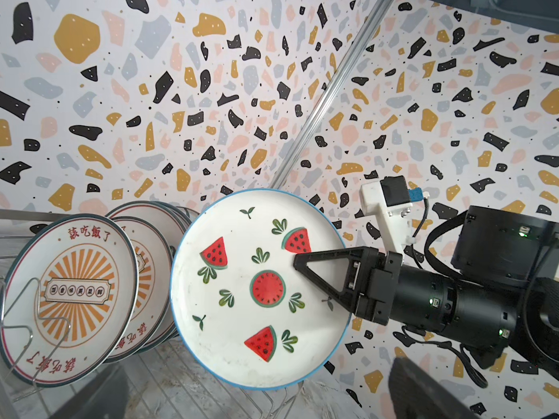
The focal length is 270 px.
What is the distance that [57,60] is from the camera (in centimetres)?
39.6

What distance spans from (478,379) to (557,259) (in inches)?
21.31

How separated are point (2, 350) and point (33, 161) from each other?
0.973 feet

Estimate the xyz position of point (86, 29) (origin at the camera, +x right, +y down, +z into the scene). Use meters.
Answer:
(-0.300, -0.260, 0.406)

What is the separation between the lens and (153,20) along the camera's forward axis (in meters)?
0.466

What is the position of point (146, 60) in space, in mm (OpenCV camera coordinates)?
(-246, -253, 488)

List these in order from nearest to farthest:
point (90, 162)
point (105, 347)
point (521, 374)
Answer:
1. point (105, 347)
2. point (90, 162)
3. point (521, 374)

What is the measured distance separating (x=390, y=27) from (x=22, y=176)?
100.5 cm

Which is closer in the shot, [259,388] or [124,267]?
[259,388]

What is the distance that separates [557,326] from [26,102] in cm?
68.9

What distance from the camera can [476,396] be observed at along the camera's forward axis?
62.5 cm

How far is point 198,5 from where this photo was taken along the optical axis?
51.0cm

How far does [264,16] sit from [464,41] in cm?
56.3

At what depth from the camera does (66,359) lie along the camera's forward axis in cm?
26.8

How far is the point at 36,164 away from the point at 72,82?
144 mm

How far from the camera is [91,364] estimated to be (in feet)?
0.853

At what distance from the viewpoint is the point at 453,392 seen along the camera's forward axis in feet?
2.107

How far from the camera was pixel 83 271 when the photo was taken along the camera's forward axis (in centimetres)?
30.4

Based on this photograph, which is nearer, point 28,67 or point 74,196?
point 28,67

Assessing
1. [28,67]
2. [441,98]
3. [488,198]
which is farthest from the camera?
[441,98]

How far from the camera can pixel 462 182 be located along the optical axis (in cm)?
73.7

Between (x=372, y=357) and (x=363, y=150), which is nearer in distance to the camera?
(x=372, y=357)

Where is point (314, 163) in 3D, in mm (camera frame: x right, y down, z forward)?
(108, -138, 912)
